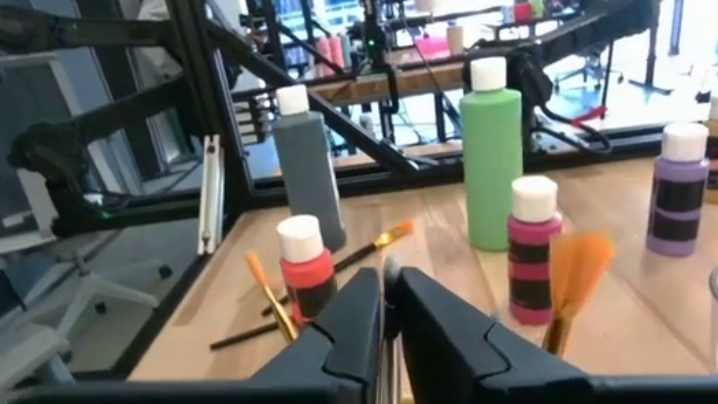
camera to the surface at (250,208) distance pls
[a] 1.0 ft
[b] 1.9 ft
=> b
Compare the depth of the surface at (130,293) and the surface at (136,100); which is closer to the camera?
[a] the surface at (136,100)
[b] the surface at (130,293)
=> a
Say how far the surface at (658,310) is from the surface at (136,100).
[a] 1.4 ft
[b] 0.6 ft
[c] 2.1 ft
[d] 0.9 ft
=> c
